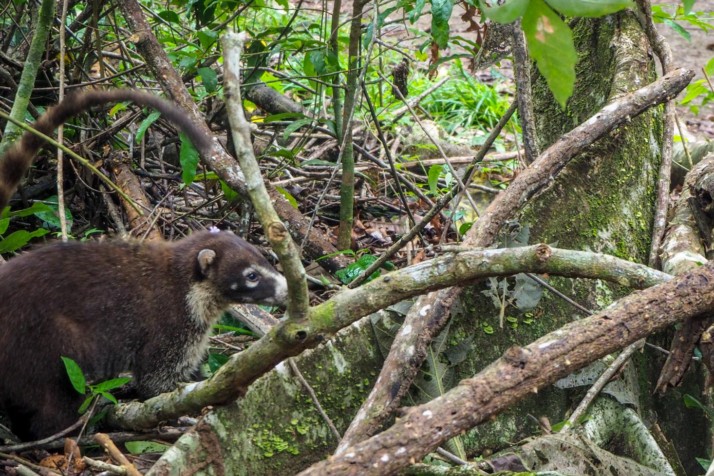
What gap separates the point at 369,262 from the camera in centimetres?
392

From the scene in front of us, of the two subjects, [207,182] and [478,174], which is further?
[478,174]

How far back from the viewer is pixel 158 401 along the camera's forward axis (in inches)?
114

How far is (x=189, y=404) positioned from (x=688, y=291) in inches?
65.1

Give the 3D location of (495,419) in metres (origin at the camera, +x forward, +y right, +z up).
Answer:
(3.02, 0.55, -0.72)

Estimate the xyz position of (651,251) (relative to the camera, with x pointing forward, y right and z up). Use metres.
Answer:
(3.30, 1.27, -0.06)

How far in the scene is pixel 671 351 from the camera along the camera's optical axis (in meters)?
2.52

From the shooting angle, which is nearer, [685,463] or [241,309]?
[685,463]

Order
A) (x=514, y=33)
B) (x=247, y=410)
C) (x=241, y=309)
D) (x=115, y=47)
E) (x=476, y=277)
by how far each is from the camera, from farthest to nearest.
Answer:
(x=115, y=47), (x=241, y=309), (x=514, y=33), (x=247, y=410), (x=476, y=277)

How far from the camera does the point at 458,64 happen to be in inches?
220

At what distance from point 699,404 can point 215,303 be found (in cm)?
238

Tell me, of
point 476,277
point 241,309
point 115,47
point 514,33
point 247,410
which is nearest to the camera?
point 476,277

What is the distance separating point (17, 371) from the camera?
319cm

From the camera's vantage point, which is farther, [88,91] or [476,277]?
[88,91]

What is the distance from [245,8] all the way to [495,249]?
2.24 metres

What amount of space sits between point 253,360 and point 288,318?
0.24 m

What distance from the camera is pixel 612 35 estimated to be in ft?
12.2

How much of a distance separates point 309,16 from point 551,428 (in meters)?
6.43

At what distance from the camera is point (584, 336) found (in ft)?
7.02

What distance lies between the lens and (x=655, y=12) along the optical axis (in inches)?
159

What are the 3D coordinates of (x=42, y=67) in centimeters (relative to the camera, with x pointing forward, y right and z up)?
(434, -175, 95)

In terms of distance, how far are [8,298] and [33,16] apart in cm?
191

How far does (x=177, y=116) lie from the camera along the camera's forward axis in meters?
2.95
